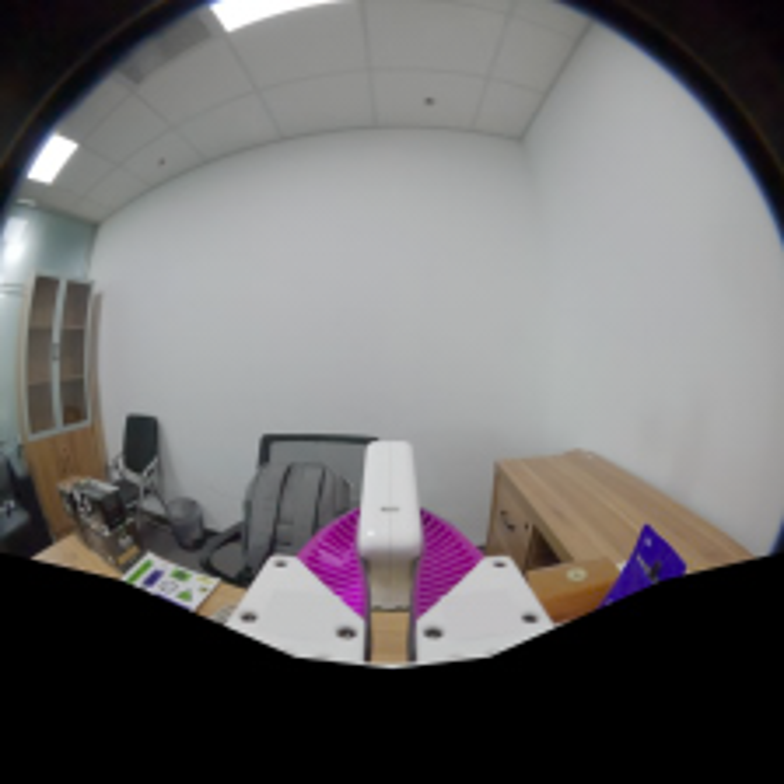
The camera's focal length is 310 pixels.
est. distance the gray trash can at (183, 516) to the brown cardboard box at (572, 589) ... 190.7 cm
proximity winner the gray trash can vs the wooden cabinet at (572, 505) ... the wooden cabinet
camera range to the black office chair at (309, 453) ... 95.5 cm
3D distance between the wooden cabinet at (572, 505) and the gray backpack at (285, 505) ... 79.4 cm
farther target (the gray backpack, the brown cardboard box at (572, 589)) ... the gray backpack
